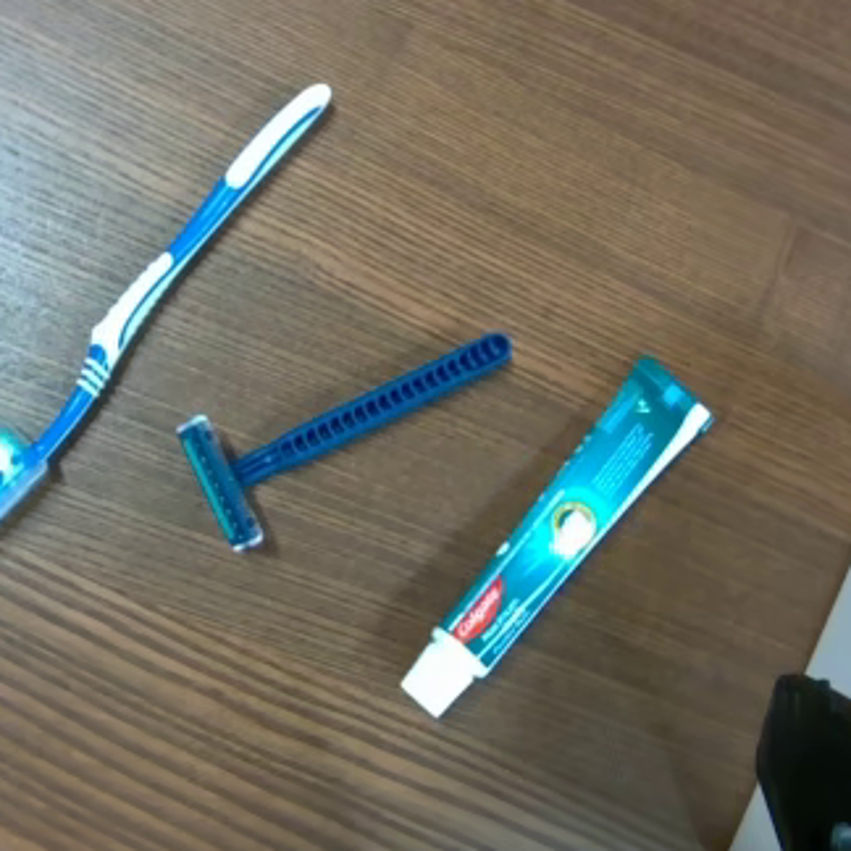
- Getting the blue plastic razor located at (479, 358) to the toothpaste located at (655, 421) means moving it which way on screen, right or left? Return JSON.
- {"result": "right"}
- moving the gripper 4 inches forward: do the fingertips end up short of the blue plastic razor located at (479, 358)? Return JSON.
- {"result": true}
